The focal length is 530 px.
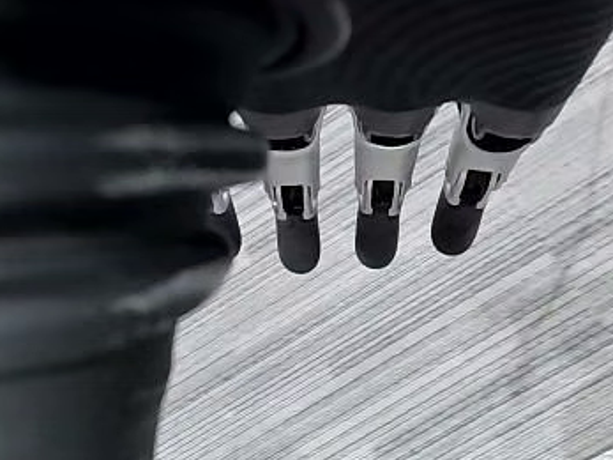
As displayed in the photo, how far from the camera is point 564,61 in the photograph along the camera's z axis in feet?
0.236

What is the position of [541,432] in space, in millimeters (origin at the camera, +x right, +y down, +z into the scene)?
(230, 198, 489)

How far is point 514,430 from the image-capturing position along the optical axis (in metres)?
0.497

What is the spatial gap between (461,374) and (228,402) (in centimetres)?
26.8

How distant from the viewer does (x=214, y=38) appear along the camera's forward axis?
0.151 feet

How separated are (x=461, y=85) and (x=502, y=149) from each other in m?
0.063

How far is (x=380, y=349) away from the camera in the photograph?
0.564m

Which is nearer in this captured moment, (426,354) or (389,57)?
(389,57)

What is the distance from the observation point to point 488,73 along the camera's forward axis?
0.071 metres

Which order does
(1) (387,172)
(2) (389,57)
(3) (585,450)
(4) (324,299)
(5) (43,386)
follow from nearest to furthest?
1. (5) (43,386)
2. (2) (389,57)
3. (1) (387,172)
4. (3) (585,450)
5. (4) (324,299)

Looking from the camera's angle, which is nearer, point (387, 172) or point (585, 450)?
point (387, 172)

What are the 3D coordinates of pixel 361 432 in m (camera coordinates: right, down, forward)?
(0.058, 0.216, 0.546)

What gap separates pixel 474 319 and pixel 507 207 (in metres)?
0.125

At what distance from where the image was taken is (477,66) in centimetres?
6.9

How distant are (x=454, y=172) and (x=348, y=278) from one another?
45.9cm

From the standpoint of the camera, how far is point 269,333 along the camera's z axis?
61.5 cm

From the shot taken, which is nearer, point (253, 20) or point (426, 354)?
point (253, 20)

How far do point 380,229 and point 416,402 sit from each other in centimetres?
39.8

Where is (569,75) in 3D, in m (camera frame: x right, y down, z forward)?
(0.039, -0.023, 0.078)

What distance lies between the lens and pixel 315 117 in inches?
4.50

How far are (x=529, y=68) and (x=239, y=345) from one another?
585mm

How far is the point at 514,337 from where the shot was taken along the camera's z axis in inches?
20.56

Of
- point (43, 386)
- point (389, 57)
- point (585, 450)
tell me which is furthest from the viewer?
point (585, 450)
